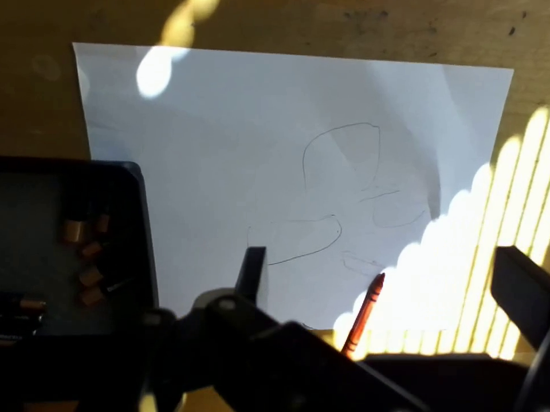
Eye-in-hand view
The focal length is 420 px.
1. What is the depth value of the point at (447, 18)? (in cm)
25.2 cm
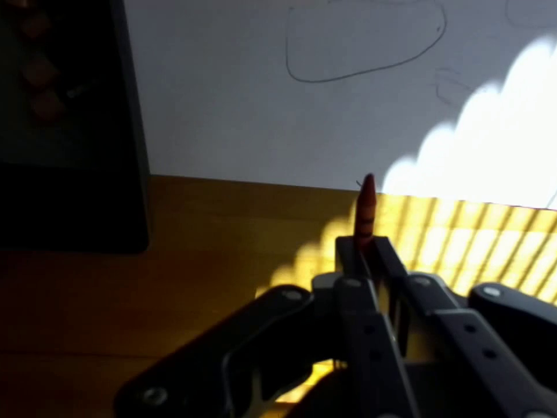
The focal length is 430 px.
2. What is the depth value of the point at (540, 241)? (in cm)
26.4 cm
